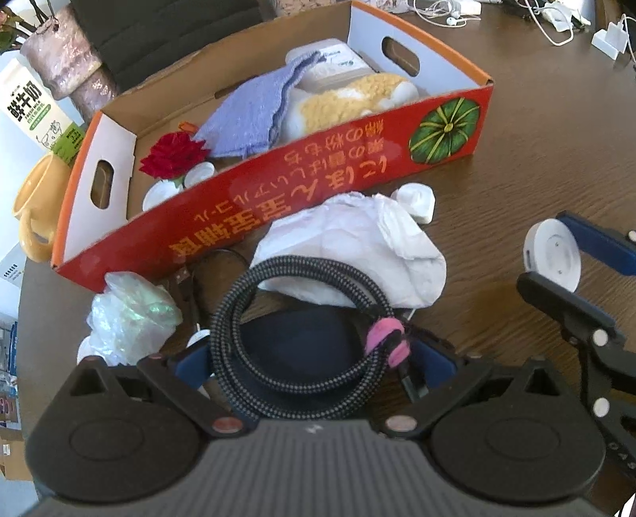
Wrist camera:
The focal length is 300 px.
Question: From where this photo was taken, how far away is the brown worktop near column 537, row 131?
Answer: The camera is 8.1 in from the brown worktop near column 537, row 131.

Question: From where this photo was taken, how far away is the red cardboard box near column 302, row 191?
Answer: The camera is 7.2 in from the red cardboard box near column 302, row 191.

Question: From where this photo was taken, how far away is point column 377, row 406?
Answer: The camera is 5.9 in from point column 377, row 406.

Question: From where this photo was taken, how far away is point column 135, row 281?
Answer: The camera is 6.5 in from point column 135, row 281.

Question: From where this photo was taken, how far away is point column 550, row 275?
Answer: The camera is 4.3 in from point column 550, row 275.

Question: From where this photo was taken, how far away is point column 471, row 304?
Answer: The camera is 6.4 in from point column 471, row 304.

